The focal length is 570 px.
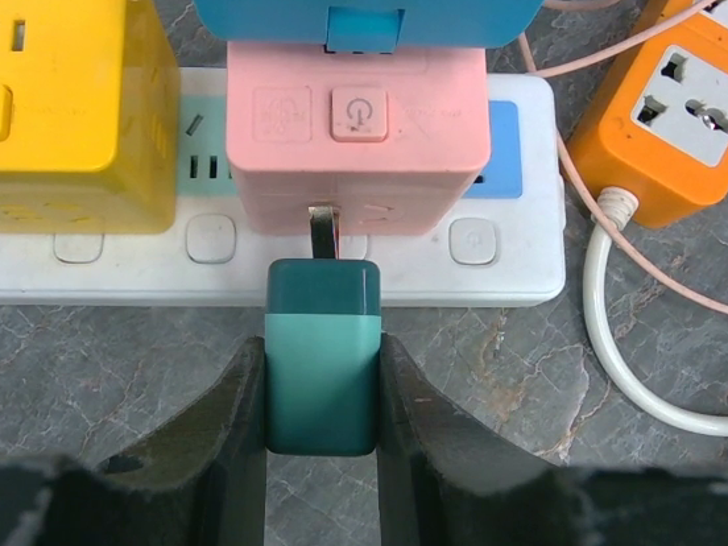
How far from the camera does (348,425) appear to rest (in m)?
0.13

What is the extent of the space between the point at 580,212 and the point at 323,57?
0.442ft

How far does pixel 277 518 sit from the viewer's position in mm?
195

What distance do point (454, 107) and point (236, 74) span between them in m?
0.05

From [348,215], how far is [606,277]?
11.3 cm

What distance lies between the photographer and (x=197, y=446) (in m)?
0.08

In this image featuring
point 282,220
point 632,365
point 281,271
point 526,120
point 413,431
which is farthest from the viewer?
point 632,365

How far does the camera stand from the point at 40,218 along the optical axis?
0.16 meters

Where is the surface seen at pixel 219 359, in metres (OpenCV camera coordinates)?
(-0.052, 0.031, 0.201)

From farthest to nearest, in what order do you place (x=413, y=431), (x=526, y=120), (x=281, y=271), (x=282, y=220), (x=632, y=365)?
(x=632, y=365) > (x=526, y=120) > (x=282, y=220) > (x=281, y=271) > (x=413, y=431)

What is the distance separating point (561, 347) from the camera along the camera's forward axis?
0.21 meters

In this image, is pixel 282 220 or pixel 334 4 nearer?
pixel 334 4

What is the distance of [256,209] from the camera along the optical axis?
0.504 feet

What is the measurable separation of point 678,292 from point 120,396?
203 millimetres

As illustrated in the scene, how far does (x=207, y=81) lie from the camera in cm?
18.7

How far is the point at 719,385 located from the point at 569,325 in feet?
0.20

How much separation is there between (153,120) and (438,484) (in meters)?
0.13

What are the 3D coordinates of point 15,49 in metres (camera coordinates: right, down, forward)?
(-0.078, -0.050, 0.124)

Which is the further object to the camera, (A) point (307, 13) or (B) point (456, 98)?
(B) point (456, 98)

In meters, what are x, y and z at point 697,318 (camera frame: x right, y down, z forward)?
(0.125, 0.017, 0.221)

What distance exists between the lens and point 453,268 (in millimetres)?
185

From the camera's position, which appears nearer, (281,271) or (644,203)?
(281,271)

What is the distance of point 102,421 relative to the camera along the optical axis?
7.64 inches
